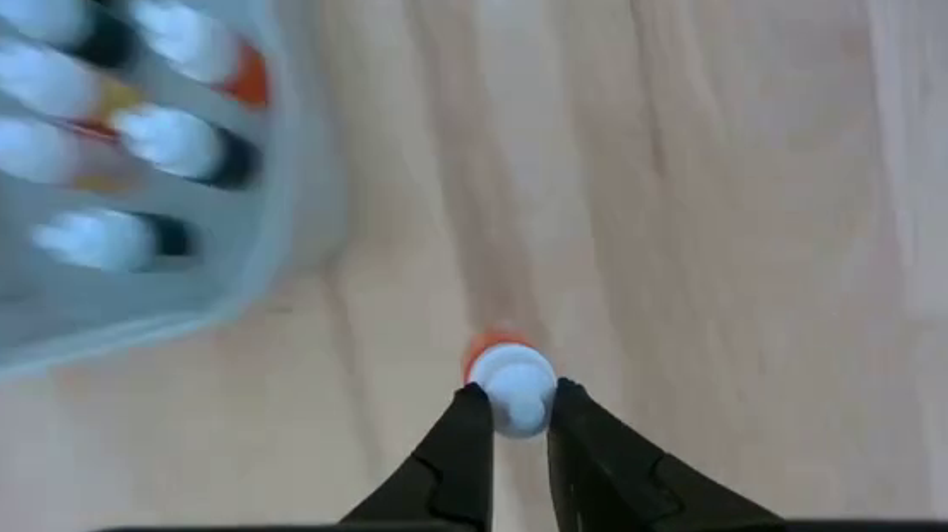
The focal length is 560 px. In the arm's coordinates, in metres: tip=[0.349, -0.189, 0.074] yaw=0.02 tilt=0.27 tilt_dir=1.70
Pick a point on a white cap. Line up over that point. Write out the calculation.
White cap: at (48, 79)
Where the gripper would land: (512, 402)
Offset right in the picture: about -0.131 m
Offset up in the picture: about 0.081 m
Picture right, in the arm's axes = (cos(yaw), sin(yaw)) = (cos(0.02), sin(0.02)) = (1.000, 0.020)
Picture up, in the arm's axes = (-sin(yaw), cos(yaw)) = (-0.020, 1.000)
Move = offset right * picture right + offset up * picture up = -0.131 * (1.000, 0.020) + 0.081 * (-0.020, 1.000) = (-0.133, 0.078) m
New position = tip + move = (0.349, -0.189) + (-0.133, 0.078) = (0.216, -0.111) m
Distance to move = sqrt((-0.133)^2 + 0.078^2) = 0.154 m
Lined up already (within 0.02 m)? 0.154 >= 0.02, so no
